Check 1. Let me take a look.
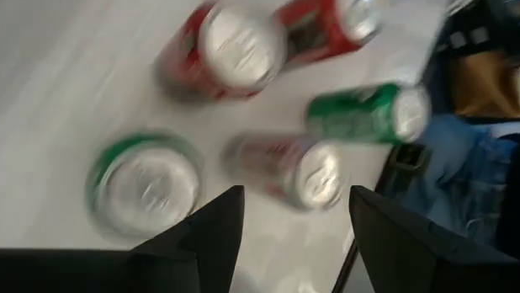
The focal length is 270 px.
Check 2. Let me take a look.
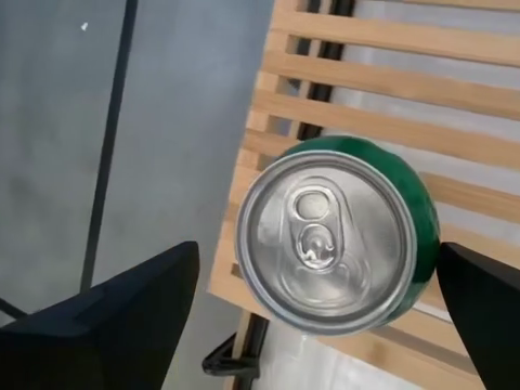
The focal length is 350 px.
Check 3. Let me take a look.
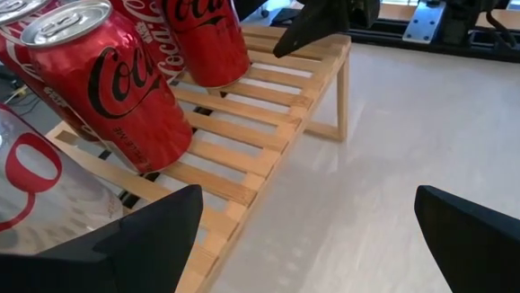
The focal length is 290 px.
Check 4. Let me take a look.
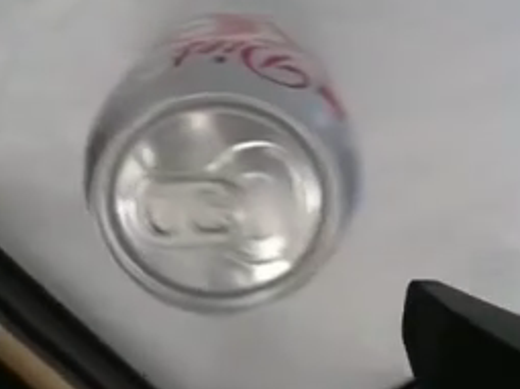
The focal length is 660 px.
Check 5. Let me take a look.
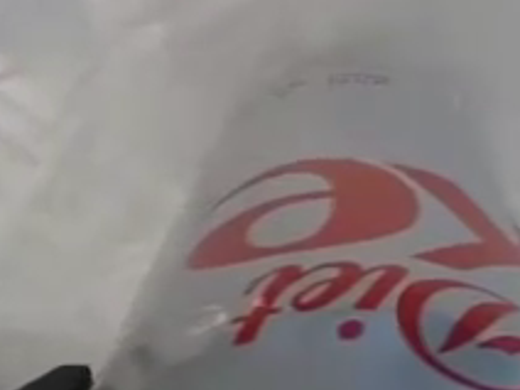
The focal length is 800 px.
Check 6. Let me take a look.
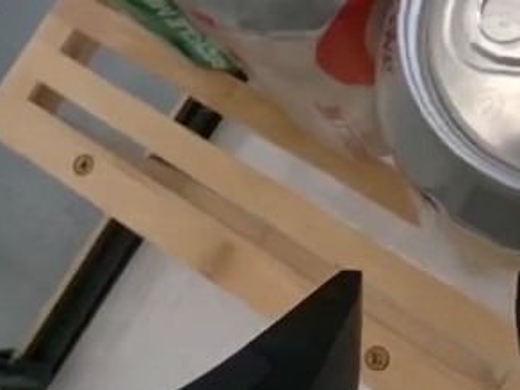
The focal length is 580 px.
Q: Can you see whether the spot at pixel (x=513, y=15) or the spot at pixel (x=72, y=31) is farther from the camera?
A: the spot at pixel (x=72, y=31)
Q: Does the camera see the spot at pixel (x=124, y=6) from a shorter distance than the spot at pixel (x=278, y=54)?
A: nope
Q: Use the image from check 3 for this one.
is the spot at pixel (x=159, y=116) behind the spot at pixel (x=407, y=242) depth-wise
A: nope
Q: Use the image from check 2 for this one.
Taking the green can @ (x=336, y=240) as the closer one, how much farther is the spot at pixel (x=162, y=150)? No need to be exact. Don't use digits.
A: one hundred thirty-seven centimetres
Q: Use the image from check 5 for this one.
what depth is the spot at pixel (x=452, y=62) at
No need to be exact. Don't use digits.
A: seventeen centimetres
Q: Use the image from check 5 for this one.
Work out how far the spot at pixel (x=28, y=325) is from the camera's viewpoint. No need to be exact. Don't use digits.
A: twenty-one centimetres
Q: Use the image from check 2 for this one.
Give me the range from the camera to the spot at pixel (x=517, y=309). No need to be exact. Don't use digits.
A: eight centimetres
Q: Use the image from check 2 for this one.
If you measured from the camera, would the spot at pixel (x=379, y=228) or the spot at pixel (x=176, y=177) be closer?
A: the spot at pixel (x=379, y=228)
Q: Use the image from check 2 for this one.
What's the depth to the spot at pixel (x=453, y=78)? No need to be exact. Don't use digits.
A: twenty centimetres
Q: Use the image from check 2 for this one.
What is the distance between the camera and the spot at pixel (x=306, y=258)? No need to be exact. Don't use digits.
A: ten centimetres
